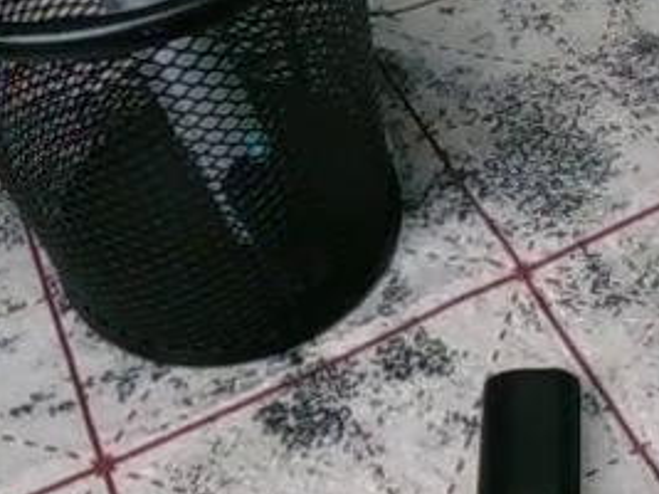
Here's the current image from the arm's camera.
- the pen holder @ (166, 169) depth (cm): 18.0
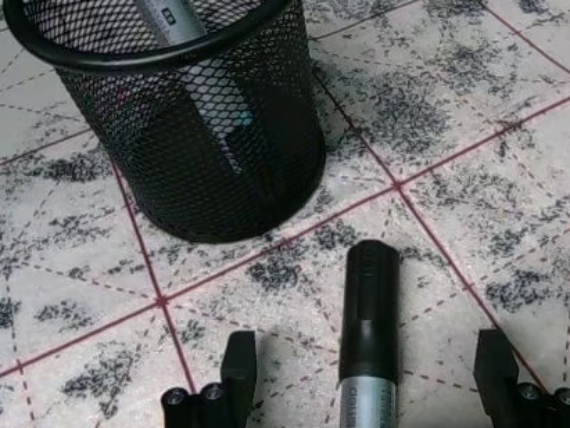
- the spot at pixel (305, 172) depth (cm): 21.8
